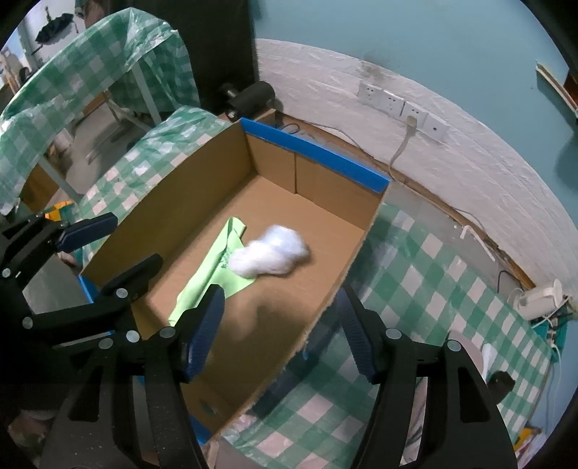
1. Measured from the camera, is the light-green thin cloth at 213,263 farther than the spot at 387,184? Return a boolean.
true
2. Tell me whether the spot at 170,202 is closer to the camera than the spot at 307,228. Return a boolean.
true
3. please estimate depth for the spot at 115,283
Use centimetres.
9.9 cm
4. Between the spot at 206,119 and the spot at 370,277, which is at greater depth?
the spot at 206,119
5. Give me the depth of the spot at 132,192. Use centimetres.
38.2 cm
6. How much distance lies between the light-green thin cloth at 213,263 and the spot at 115,283, point to point (centimetres)?
19.0 cm
